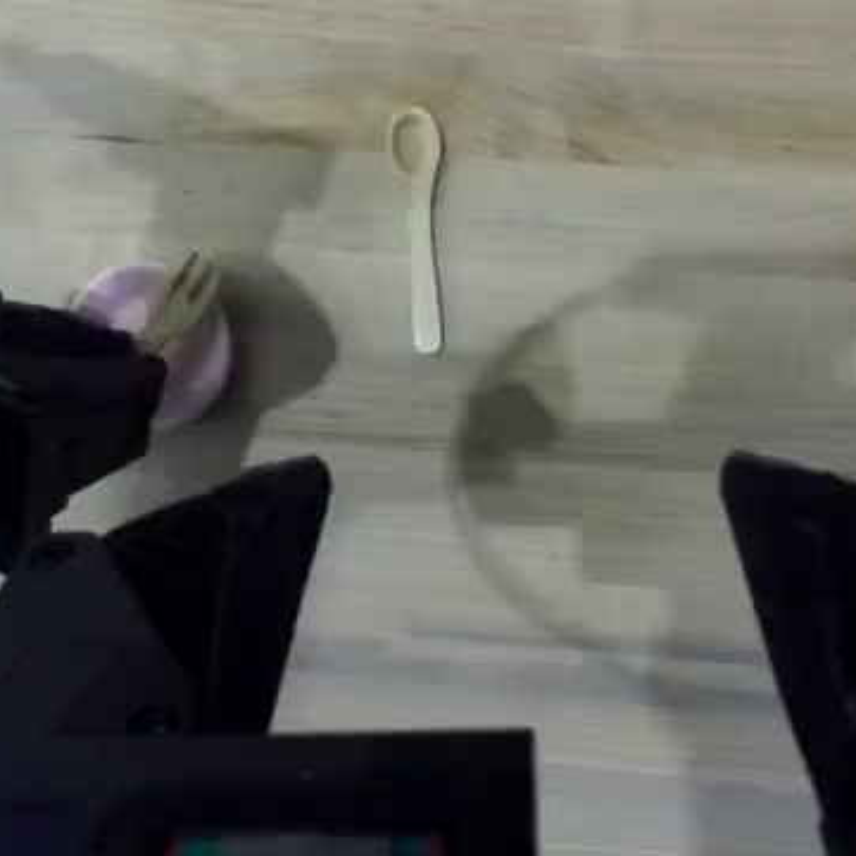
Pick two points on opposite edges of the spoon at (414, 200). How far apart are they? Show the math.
Actual size ≈ 10.9 cm
Edges: (414, 105), (414, 348)
Apparent size = 348 - 105 = 243 px
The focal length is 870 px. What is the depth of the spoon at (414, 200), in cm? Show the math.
Depth = focal length * actual size / apparent size = 870 * 10.9 / 243 = 39.0 cm
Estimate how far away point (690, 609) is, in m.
0.405
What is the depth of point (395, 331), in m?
0.404
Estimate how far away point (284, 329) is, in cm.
40.8
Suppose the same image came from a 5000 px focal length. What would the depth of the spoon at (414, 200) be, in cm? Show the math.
Depth = focal length * actual size / apparent size = 5000 * 10.9 / 243 = 224.3 cm
